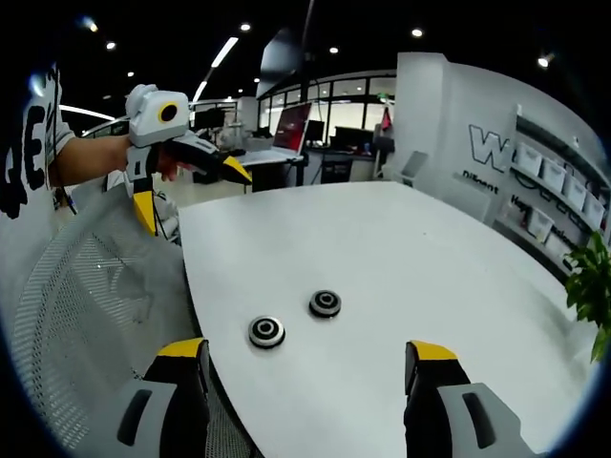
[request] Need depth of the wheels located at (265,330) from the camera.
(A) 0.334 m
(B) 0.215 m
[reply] B
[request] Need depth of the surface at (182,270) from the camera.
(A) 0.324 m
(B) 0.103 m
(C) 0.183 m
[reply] A
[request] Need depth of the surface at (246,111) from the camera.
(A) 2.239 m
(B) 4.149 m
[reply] B
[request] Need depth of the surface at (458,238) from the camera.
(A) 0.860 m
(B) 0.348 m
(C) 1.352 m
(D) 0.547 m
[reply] D
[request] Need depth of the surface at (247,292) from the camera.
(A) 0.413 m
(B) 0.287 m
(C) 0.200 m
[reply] B
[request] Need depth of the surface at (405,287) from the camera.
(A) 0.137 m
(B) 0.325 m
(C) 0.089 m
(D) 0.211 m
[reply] B
